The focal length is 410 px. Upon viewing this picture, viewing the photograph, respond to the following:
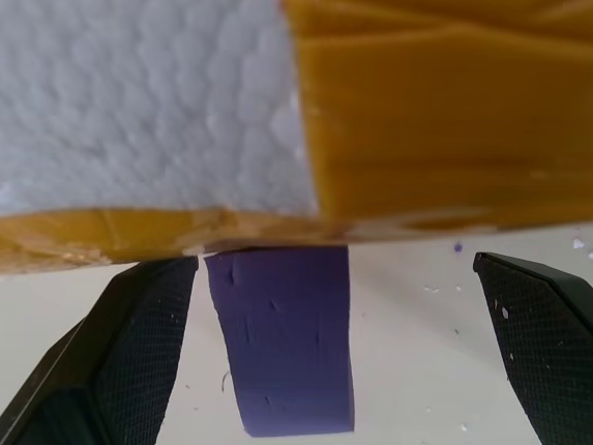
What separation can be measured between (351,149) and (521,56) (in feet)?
0.054

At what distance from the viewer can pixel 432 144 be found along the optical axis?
4.0 centimetres

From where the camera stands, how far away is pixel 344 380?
0.097 metres

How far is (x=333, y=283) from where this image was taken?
8.8 cm

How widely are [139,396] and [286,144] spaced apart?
0.052 metres

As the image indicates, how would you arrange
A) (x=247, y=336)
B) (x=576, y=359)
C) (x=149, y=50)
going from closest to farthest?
(x=149, y=50), (x=576, y=359), (x=247, y=336)

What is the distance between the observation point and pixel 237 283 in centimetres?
8.5

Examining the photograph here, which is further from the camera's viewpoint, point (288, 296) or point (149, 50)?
point (288, 296)

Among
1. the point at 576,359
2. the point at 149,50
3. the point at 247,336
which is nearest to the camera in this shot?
the point at 149,50

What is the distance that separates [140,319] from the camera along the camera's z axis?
0.226ft

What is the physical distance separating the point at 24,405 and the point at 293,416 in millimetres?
62

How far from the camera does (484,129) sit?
0.125ft

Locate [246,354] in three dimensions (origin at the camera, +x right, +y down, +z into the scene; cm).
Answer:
(-1.1, 3.0, 9.1)

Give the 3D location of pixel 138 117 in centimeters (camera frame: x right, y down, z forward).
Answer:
(-1.4, -1.0, 3.7)

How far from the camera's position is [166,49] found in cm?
3.5

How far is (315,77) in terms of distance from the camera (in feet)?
0.119

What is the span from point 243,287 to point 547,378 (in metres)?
0.060

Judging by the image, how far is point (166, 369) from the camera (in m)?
0.081

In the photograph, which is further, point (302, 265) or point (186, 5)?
point (302, 265)

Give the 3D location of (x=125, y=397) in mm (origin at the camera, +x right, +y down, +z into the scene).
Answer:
(-27, 28, 64)

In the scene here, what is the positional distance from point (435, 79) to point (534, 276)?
5.8cm

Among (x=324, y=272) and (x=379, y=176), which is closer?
(x=379, y=176)
